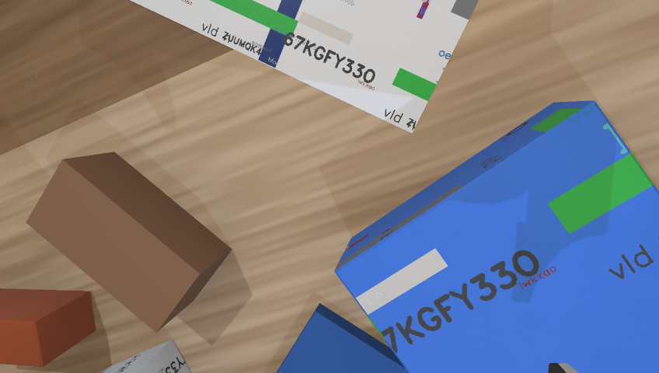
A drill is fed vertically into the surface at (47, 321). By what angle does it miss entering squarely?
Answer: 90 deg
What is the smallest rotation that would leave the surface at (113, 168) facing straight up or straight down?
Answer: 90 deg
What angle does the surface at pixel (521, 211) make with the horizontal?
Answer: 0 deg
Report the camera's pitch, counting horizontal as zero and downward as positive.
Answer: 75 deg
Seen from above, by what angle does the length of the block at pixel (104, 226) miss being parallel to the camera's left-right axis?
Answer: 38 deg
